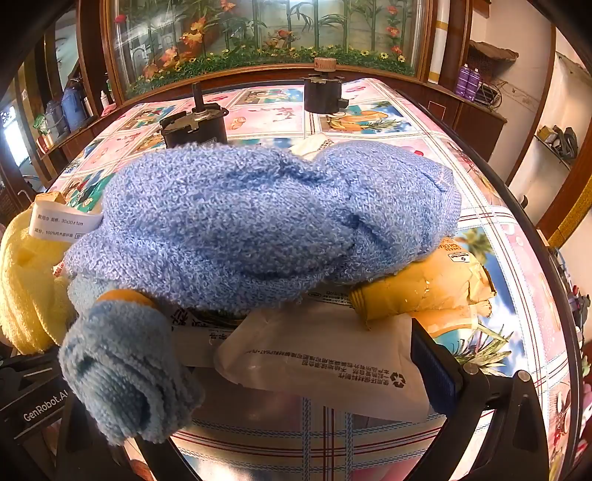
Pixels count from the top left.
Between the spot at pixel (398,263) and the spot at pixel (388,136), the object deeper in the scene is the spot at pixel (388,136).
The spot at pixel (401,97) sits 33.2 centimetres from the camera.
From where the picture was taken, the spot at pixel (232,188) is about 6.2 centimetres away.
From where the picture was taken, the spot at pixel (304,333) is about 9.1 centimetres away.
The real-world distance between the spot at pixel (388,136) and the spot at pixel (286,125) is approximately 13.4 centimetres.
The direct distance between the spot at pixel (444,253) and the spot at pixel (398,263) works out to 4.1 centimetres.
The real-world distance between the spot at pixel (304,333) and the spot at pixel (401,97) is approximately 45.8 centimetres.
Comparing the spot at pixel (286,125) with the spot at pixel (444,253), the object at greater depth is the spot at pixel (286,125).
